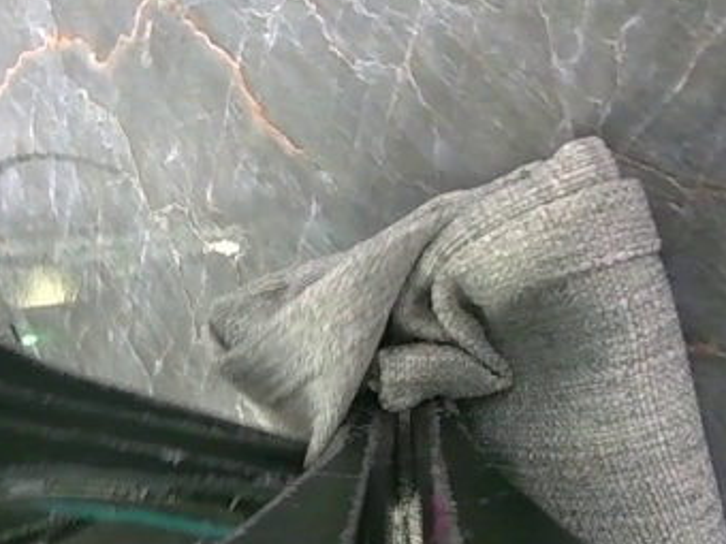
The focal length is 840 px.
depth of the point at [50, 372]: 11.5 cm
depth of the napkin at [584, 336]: 11.8 cm
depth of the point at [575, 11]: 12.9 cm
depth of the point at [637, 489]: 11.6 cm
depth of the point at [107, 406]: 11.6 cm
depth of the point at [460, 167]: 15.1 cm
